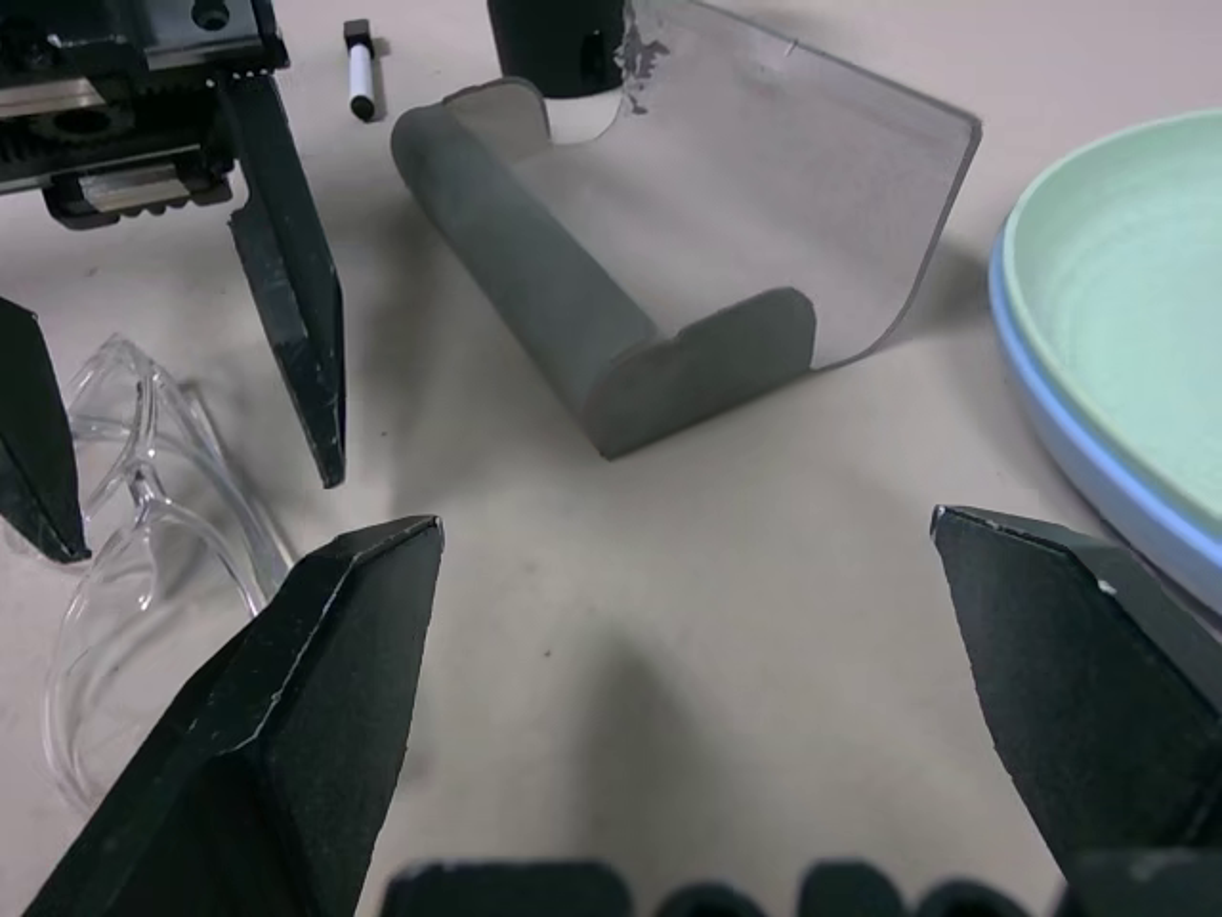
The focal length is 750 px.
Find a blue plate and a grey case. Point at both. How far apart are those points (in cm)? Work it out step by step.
Blue plate: at (1070, 470), depth ≈ 14.5 cm
Grey case: at (669, 213), depth ≈ 22.8 cm
Gap in the image plane ≈ 10.5 cm
Depth gap = 22.8 − 14.5 = 8.3 cm
Total distance = √(gap in the image plane² + depth gap²) = √(10.5² + 8.3²) = 13.4 cm
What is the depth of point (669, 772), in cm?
11.8
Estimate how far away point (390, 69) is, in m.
0.312
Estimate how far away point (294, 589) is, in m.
0.073
